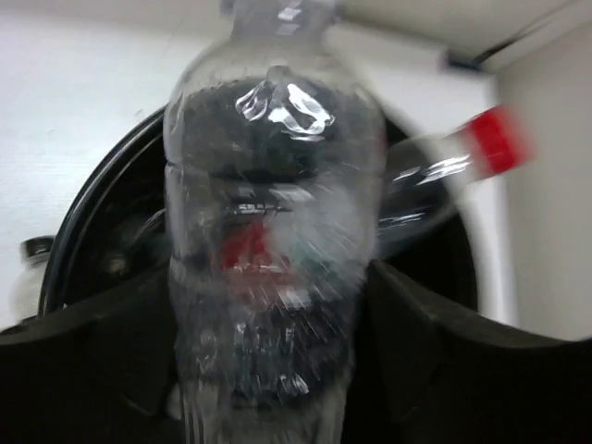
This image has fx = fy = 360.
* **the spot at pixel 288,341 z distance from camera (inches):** 4.8
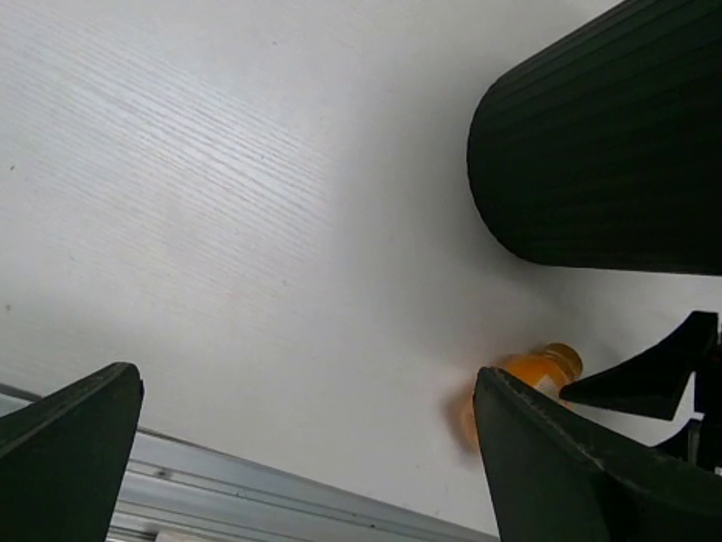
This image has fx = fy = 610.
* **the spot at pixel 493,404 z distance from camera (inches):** 5.3
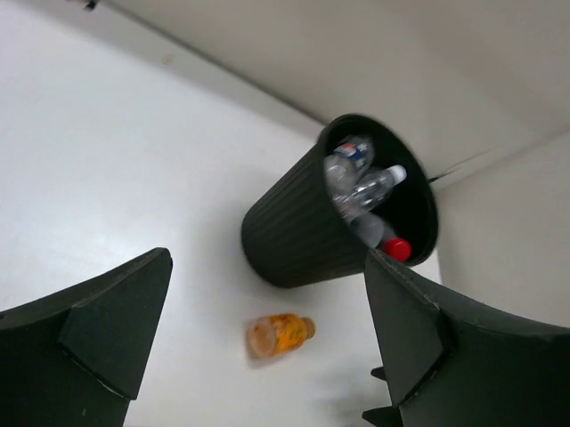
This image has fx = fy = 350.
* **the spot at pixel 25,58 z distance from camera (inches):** 21.4
